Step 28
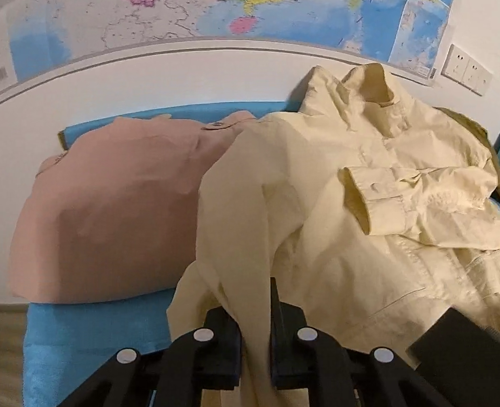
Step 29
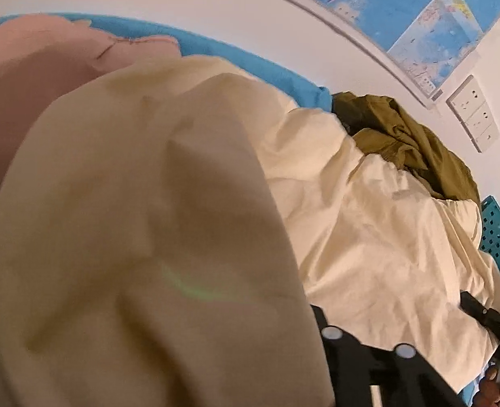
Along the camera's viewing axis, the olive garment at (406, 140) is 11.5 inches out.
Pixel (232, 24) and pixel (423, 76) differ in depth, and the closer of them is pixel (232, 24).
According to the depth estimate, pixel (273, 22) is 10.5 inches from the camera.
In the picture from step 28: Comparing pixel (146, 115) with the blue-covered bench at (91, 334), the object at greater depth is pixel (146, 115).
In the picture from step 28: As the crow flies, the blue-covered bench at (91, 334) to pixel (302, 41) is 18.8 inches.
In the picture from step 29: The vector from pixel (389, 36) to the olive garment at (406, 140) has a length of 6.6 inches.
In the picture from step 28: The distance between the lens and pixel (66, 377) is 5.4 inches.
